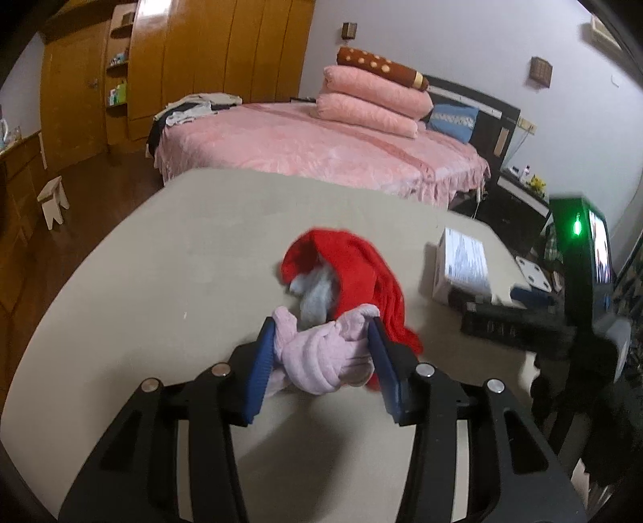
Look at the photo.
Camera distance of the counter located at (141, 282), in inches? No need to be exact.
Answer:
7 in.
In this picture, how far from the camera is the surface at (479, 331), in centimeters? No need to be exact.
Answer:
13 cm.
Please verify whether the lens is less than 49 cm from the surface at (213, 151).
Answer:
No.
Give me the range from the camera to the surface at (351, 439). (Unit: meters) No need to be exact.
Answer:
0.12 m.
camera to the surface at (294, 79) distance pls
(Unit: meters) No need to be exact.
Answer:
2.74 m.
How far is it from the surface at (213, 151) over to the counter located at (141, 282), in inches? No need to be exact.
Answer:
23 in.
